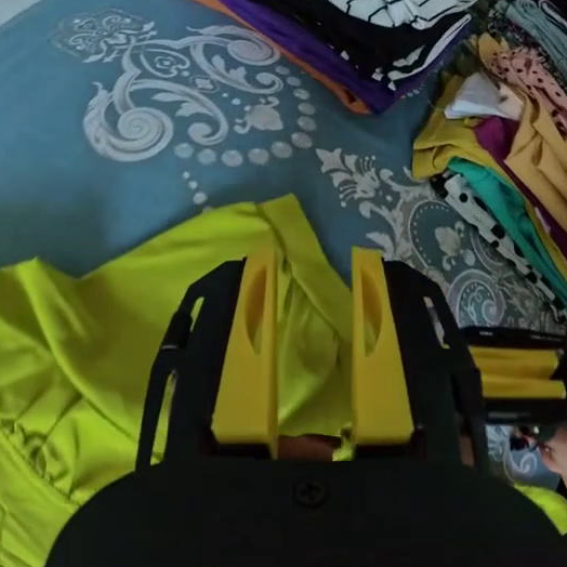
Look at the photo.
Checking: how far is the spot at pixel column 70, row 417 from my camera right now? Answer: Approx. 19.3 centimeters.
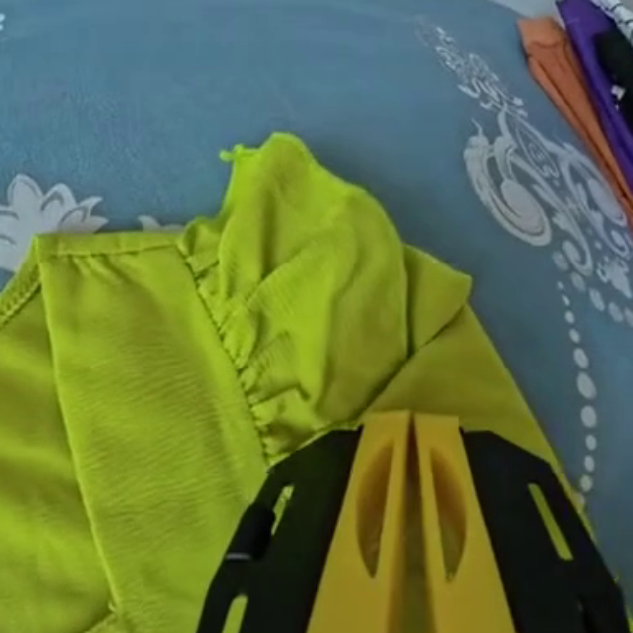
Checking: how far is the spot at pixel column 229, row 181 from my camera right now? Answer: Approx. 26.5 centimeters.
